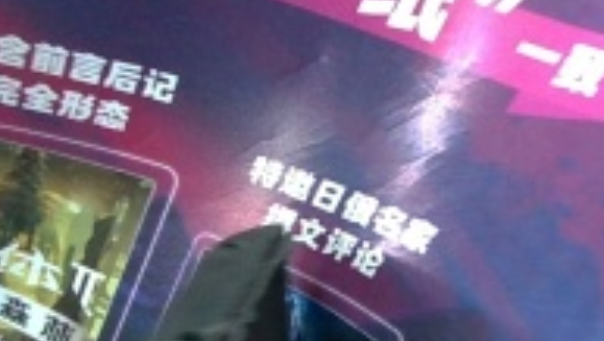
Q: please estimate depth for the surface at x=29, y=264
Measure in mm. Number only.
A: 146
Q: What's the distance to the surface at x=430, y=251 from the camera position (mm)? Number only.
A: 89
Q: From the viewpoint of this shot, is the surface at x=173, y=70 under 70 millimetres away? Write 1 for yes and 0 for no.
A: 0
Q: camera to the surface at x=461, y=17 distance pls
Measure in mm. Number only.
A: 94
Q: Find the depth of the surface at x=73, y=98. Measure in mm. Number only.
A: 140
